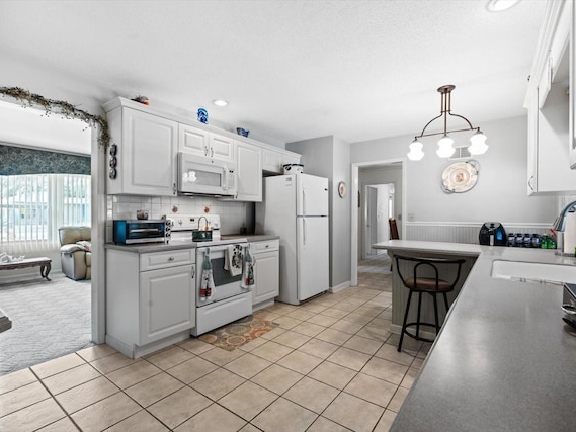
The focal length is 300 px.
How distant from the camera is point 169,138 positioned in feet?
9.86

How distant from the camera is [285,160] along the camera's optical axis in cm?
458

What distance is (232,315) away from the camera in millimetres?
3274

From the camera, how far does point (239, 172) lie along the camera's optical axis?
381 centimetres

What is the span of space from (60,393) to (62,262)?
4.56m

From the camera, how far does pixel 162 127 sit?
2944 millimetres

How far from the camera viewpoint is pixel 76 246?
5.29 m

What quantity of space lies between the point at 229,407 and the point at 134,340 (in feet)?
3.70

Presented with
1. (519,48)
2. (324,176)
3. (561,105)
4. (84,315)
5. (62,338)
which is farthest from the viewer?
(324,176)

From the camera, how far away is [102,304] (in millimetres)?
2832

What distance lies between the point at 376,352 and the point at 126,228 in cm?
247

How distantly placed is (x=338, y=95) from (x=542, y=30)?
5.59ft

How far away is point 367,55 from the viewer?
2.32 m

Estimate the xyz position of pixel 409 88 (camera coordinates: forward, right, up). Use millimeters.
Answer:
(2930, 1170, 1232)

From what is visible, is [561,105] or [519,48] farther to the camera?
[519,48]

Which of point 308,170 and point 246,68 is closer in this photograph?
point 246,68

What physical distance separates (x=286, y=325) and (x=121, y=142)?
2.42 meters

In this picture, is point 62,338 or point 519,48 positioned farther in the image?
point 62,338

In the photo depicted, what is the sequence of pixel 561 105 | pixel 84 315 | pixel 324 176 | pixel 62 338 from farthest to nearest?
pixel 324 176 → pixel 84 315 → pixel 62 338 → pixel 561 105

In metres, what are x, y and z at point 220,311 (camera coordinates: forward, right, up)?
(3.13, -0.70, -0.98)

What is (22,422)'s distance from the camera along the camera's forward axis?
5.78 ft

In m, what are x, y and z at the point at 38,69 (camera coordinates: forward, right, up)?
(2.46, -2.04, 1.20)

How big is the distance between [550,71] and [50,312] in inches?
200
